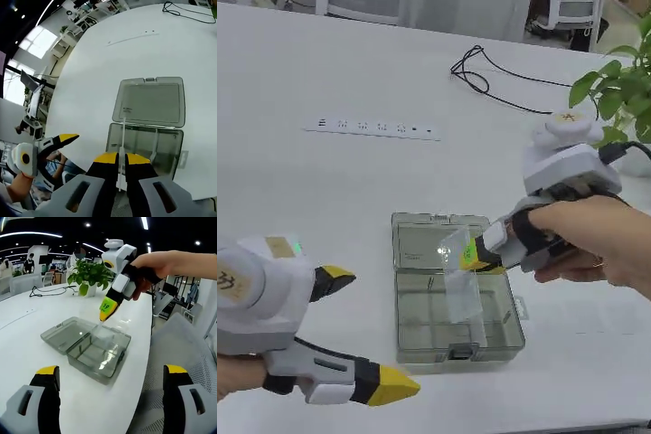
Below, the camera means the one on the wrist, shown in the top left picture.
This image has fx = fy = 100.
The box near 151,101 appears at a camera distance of 198 mm.
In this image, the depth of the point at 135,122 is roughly 201 mm.
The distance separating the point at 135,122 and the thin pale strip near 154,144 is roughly 70 mm.
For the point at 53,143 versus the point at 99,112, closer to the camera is the point at 53,143.
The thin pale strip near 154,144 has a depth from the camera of 187 mm.
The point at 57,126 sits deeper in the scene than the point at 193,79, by 314 mm.
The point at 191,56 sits 170 mm from the camera.
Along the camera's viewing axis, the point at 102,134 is 283 mm out.
